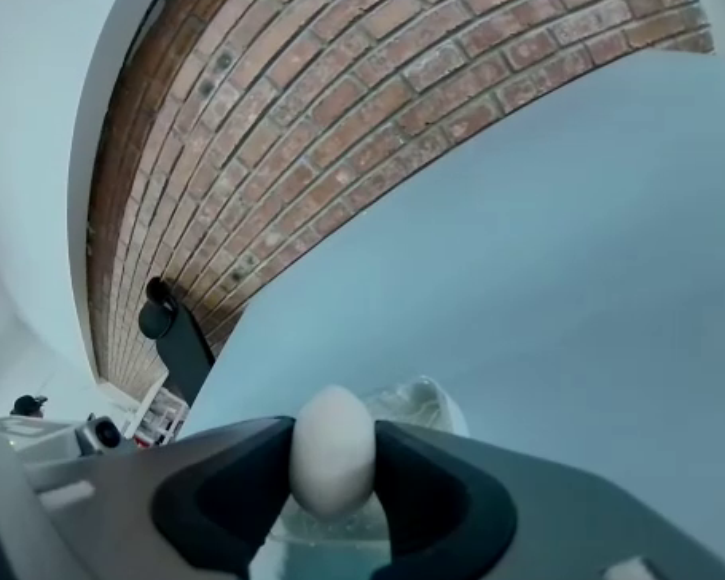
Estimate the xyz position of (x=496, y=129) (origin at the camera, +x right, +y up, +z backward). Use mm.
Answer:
(243, 285, -365)

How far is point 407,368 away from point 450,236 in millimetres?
159

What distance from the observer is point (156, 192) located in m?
0.51

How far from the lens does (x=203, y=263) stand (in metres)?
0.67

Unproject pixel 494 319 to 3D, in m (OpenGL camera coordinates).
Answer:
(0.096, -0.021, -0.165)

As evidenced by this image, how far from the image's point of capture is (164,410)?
4.239ft

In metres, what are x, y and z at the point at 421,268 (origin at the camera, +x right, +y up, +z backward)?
(0.065, 0.024, -0.262)

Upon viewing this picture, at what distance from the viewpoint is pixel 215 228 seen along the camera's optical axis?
1.916 feet

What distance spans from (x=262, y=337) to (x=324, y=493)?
0.41 meters

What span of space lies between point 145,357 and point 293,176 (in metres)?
1.74

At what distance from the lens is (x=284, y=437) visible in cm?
8.5

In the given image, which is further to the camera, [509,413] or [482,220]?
[482,220]

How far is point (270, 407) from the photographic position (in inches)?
10.47

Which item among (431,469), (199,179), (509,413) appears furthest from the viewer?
(199,179)

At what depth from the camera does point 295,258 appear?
2.059ft

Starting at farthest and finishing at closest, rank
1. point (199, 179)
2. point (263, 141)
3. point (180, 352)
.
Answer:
point (180, 352)
point (199, 179)
point (263, 141)

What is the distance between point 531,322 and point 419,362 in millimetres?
86

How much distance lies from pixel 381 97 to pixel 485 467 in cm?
51.4

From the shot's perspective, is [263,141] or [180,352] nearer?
[263,141]

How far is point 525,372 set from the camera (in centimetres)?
12.6

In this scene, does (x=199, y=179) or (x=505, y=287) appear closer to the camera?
(x=505, y=287)

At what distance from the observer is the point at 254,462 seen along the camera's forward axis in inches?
2.52

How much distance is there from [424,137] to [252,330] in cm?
53.7
